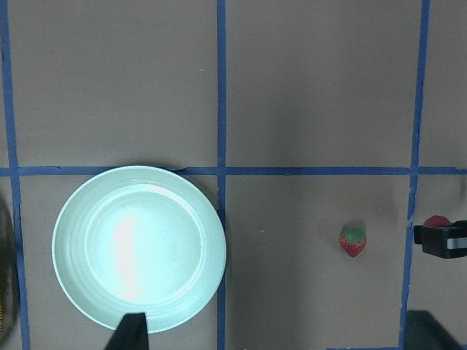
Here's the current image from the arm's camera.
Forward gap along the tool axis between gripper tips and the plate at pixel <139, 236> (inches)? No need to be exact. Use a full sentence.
The axial distance from the jaws to the plate at pixel <139, 236> is 13 in.
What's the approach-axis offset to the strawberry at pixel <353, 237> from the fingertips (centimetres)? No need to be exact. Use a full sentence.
Measured along the approach axis, the fingertips are short of the strawberry at pixel <353, 237> by 34 cm.
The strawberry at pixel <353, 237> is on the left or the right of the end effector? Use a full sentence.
For alignment with the strawberry at pixel <353, 237>, the direction of travel is right.
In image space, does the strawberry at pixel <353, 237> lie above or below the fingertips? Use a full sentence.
The strawberry at pixel <353, 237> appears above the fingertips in the image.
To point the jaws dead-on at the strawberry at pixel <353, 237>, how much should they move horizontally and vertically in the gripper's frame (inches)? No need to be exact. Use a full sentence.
It's 4 in right and 2 in down in the gripper's frame.
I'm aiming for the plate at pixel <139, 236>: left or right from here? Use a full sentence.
To line up with the plate at pixel <139, 236>, the gripper must shift left.
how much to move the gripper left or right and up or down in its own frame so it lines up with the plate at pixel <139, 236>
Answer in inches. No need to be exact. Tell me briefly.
Move 6 in left and 2 in down.
